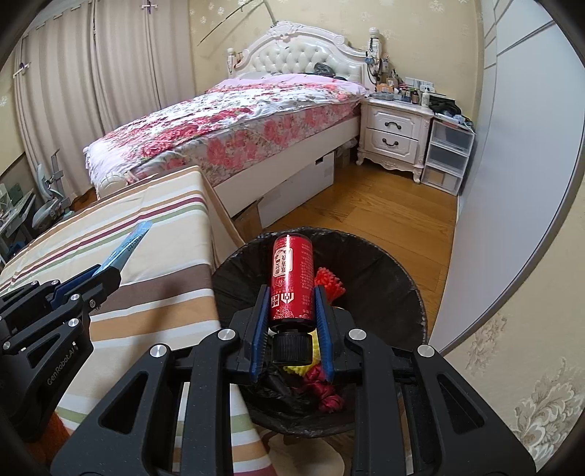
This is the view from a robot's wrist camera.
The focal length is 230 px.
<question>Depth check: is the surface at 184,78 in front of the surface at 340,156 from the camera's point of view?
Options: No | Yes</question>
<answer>No</answer>
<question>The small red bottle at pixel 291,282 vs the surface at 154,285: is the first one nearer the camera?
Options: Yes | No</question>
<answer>Yes</answer>
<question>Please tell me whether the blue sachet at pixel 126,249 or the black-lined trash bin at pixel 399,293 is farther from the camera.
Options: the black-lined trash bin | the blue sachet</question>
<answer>the black-lined trash bin</answer>
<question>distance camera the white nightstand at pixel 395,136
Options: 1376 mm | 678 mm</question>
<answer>1376 mm</answer>
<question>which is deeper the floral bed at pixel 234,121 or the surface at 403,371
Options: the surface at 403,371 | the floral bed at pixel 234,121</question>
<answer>the floral bed at pixel 234,121</answer>
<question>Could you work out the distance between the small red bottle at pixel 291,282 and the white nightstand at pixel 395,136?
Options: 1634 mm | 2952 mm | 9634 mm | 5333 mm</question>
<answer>1634 mm</answer>
